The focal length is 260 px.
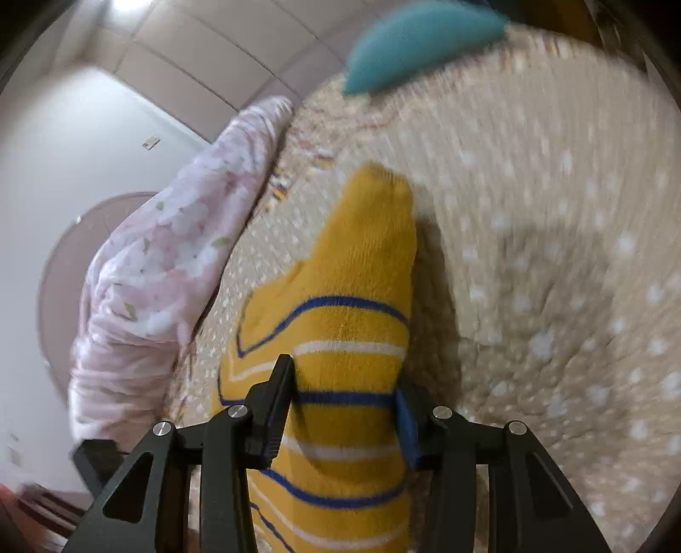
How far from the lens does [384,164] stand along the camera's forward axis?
1.054ft

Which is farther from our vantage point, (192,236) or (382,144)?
(192,236)

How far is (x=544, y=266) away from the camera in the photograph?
0.134 m

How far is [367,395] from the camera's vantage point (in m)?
0.096

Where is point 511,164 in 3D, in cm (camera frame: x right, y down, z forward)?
(16.3, -12.0, 18.2)

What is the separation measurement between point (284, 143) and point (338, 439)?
88.8 centimetres

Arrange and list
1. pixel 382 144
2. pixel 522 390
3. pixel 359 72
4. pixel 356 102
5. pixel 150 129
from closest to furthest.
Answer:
pixel 522 390 → pixel 382 144 → pixel 359 72 → pixel 356 102 → pixel 150 129

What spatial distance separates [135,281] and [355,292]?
50.4cm

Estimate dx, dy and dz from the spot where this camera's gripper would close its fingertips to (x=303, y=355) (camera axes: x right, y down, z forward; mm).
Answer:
(-15, -9, -19)

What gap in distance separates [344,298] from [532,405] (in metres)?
0.122

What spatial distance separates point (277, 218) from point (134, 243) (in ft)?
1.067

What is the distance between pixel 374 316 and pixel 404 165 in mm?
249

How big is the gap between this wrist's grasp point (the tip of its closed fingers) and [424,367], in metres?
0.067

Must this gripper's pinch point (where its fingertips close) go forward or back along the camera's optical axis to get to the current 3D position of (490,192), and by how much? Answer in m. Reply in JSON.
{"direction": "forward", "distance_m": 0.059}

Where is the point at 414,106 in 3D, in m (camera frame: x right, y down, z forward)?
(0.136, -0.326, 0.357)

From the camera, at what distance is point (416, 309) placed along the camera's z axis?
0.189 metres

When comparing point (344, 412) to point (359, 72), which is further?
point (359, 72)

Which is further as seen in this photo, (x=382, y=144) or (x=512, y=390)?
(x=382, y=144)

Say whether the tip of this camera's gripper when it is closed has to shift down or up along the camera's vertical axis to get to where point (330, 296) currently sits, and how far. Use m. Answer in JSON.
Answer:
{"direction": "up", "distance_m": 0.035}

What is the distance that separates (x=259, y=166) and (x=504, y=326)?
2.164 feet

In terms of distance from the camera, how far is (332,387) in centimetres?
9.8

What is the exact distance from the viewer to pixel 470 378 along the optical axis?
0.139m

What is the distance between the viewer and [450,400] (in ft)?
0.460

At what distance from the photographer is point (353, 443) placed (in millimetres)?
92

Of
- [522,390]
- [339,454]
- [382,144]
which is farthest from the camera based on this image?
[382,144]

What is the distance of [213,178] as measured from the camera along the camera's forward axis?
1.714ft

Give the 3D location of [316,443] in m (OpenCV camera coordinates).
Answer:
(-0.008, 0.062, 0.094)
